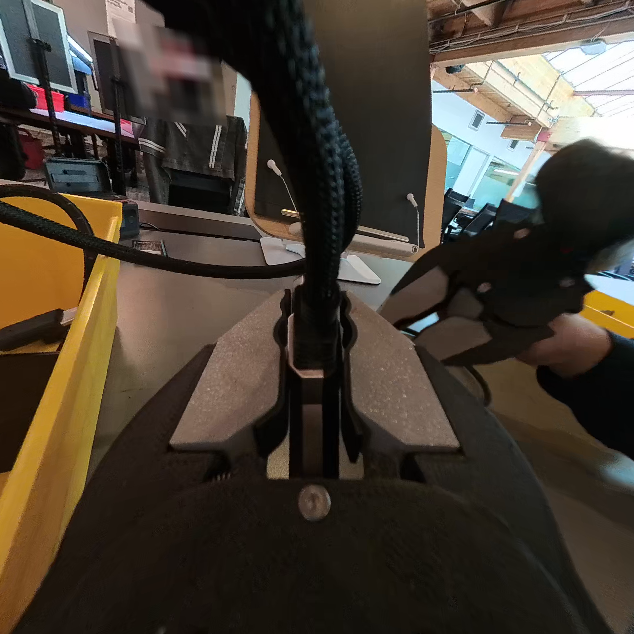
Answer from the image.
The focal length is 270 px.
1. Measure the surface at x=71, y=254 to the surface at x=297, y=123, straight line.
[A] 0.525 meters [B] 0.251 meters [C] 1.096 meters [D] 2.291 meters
B
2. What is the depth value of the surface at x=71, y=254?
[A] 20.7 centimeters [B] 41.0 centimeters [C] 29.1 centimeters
A
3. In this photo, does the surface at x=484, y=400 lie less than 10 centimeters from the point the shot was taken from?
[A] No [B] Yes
A
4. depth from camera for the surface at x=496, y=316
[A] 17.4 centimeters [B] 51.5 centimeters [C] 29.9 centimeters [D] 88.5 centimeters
A
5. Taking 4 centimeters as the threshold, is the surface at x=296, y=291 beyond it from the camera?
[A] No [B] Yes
B
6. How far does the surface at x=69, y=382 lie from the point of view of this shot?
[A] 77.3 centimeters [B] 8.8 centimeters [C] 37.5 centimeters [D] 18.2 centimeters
B
